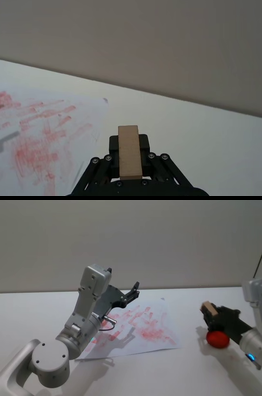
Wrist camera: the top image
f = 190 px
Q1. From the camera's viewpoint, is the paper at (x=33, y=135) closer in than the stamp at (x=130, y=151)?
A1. no

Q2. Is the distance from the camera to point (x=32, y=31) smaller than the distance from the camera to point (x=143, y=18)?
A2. no

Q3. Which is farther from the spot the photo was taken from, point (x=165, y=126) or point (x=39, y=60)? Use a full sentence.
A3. From the camera's viewpoint, the farther of point (x=165, y=126) and point (x=39, y=60) is point (x=39, y=60).

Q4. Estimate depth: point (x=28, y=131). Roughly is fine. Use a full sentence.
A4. The distance between the lens and point (x=28, y=131) is 30 centimetres.

